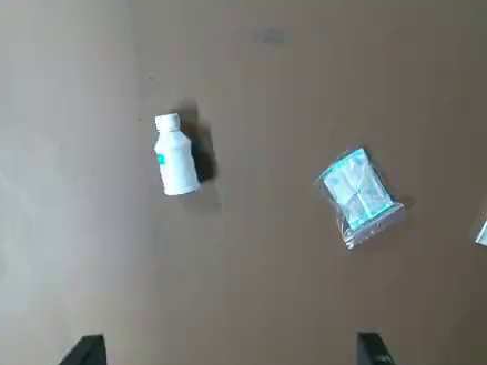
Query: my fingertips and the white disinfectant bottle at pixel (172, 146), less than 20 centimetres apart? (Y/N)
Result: N.
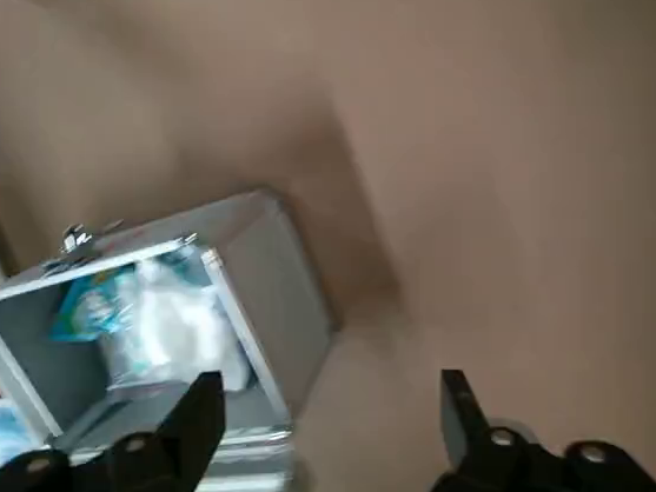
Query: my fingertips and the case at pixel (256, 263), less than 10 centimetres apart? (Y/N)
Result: N.
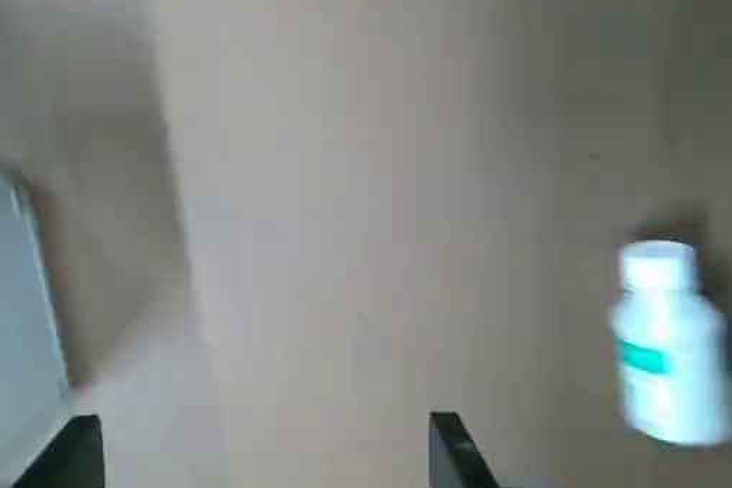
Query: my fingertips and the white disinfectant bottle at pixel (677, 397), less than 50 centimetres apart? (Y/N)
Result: Y.
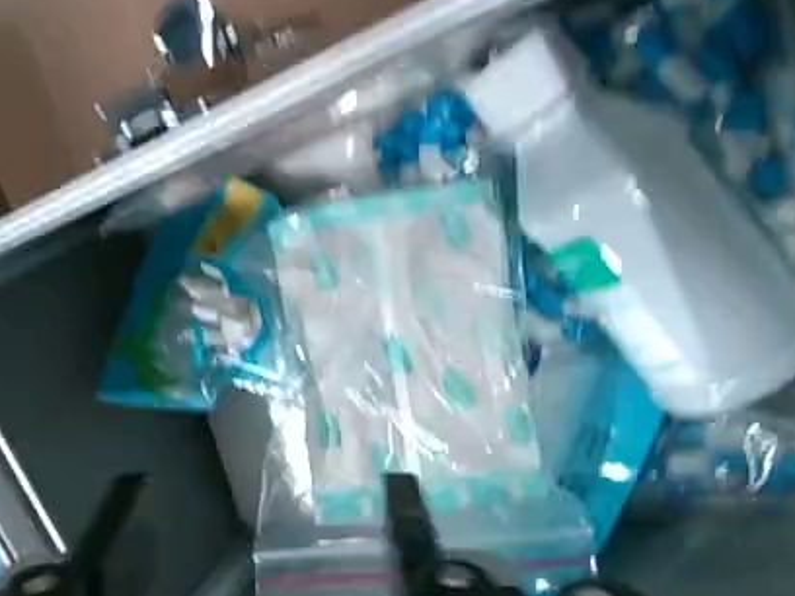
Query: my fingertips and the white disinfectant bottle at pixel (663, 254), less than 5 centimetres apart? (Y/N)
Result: N.
